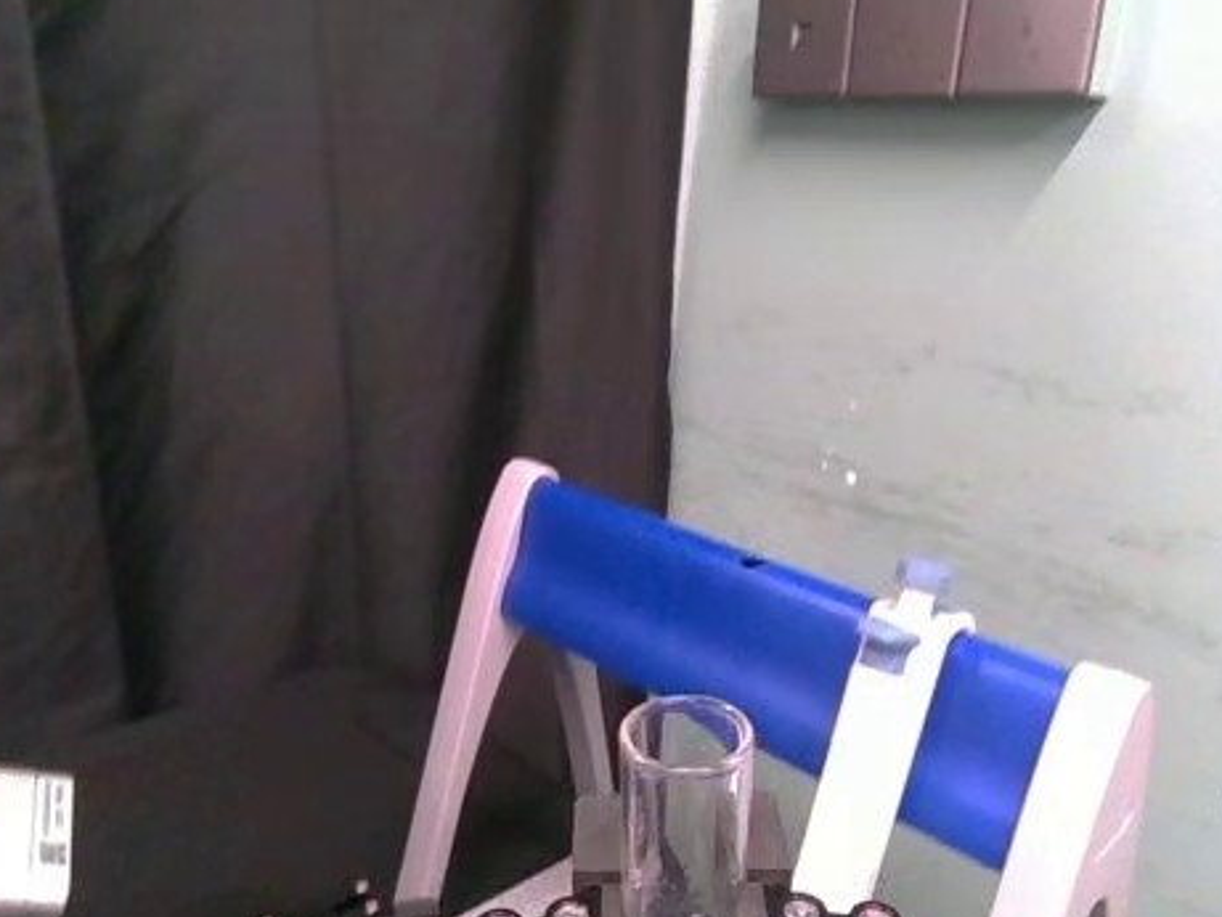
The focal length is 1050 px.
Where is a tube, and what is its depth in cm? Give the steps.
Pixel: (685, 746)
Opposite edges: (624, 867), (743, 867)
Size in pixels = 743 - 624 = 119 px
Physical size: about 1.5 cm
Distance from the camera = focal length * physical size / size in pixels = 1050 * 1.5 / 119 = 13.2 cm
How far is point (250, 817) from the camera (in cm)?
69.1
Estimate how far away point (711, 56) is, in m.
0.893
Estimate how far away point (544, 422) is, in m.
0.918
